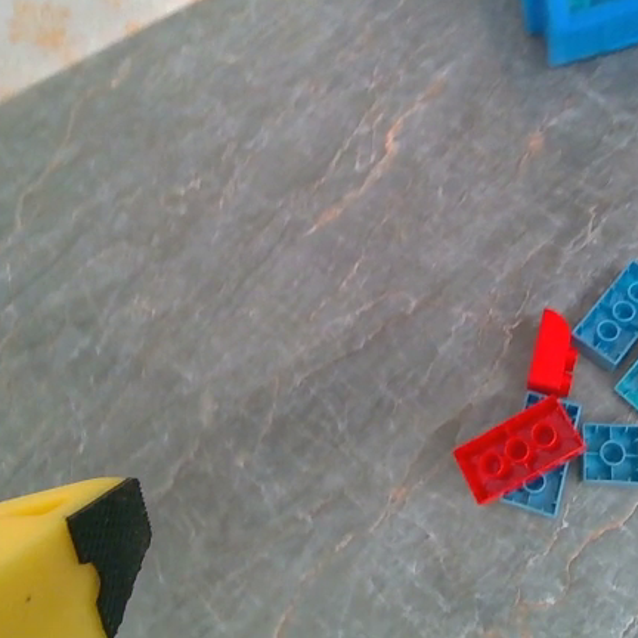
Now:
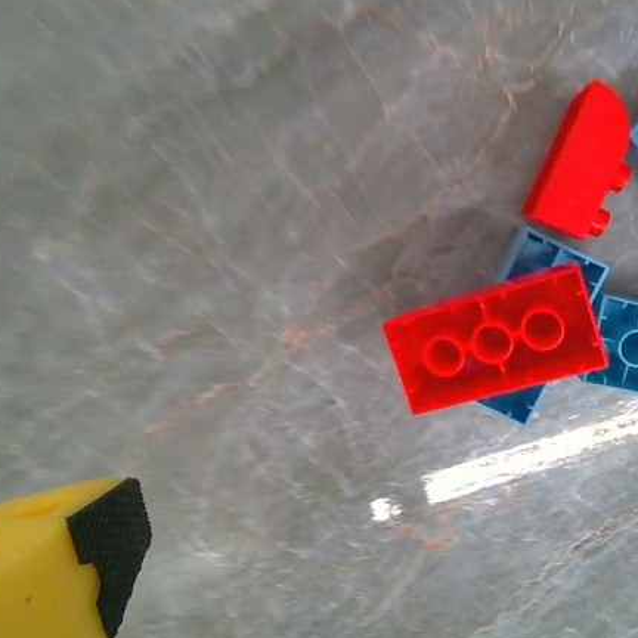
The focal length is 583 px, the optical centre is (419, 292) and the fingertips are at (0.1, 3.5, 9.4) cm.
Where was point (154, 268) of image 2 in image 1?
[308, 460]
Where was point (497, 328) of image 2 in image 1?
[518, 440]
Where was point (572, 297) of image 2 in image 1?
[555, 413]
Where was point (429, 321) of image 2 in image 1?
[479, 444]
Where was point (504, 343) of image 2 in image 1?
[524, 449]
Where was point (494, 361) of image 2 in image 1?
[520, 460]
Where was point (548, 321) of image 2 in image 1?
[546, 430]
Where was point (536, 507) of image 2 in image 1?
[586, 600]
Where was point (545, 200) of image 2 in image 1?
[532, 371]
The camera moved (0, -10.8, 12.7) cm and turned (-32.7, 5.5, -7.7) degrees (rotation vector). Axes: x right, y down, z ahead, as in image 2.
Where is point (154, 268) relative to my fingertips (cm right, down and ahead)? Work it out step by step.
Same point in image 1: (308, 460)
Lens distortion: small
With the camera's turn undone = (308, 460) rotated by (32.7, -5.5, 7.7) degrees = (247, 97)
Disparity in y = 97 − 268 = -171 px
Pixels from centre = 97 − 292 = -195 px
Depth = (focal length × move down − pixels from centre × move ahead) ÷ disparity = (583 × (-10.8) − (-195) × 12.7) ÷ (-171) = (-6296.4 − (-2476.5)) ÷ (-171) = -3819.9 ÷ (-171) = 22.3 cm
Right of the camera = (x − centre x) × depth ÷ focal length = (154 − 419) × 22.3 ÷ 583 = -10.1 cm
Down from the camera = (y − centre y) × depth ÷ focal length = (268 − 292) × 22.3 ÷ 583 = -0.9 cm
From the fingertips = (right, down, depth) − fingertips = (-10.1, -0.9, 22.3) − (0.1, 3.5, 9.4) = (-10.2, -4.4, 12.9) cm
Would the fingertips close on that exact spot? no
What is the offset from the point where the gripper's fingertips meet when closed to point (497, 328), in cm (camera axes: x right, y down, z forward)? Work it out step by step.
Same point in image 1: (518, 440)
Lens distortion: small
With the camera's turn undone = (518, 440) rotated by (32.7, -5.5, 7.7) degrees = (463, 107)
Disparity in y = 107 − 328 = -221 px
Pixels from centre = 107 − 292 = -185 px
Depth = (focal length × move down − pixels from centre × move ahead) ÷ disparity = (583 × (-10.8) − (-185) × 12.7) ÷ (-221) = (-6296.4 − (-2349.5)) ÷ (-221) = -3946.9 ÷ (-221) = 17.9 cm
Right of the camera = (x − centre x) × depth ÷ focal length = (497 − 419) × 17.9 ÷ 583 = 2.4 cm
Down from the camera = (y − centre y) × depth ÷ focal length = (328 − 292) × 17.9 ÷ 583 = 1.1 cm
From the fingertips = (right, down, depth) − fingertips = (2.4, 1.1, 17.9) − (0.1, 3.5, 9.4) = (2.3, -2.4, 8.5) cm
Would the fingertips close on that exact spot? no
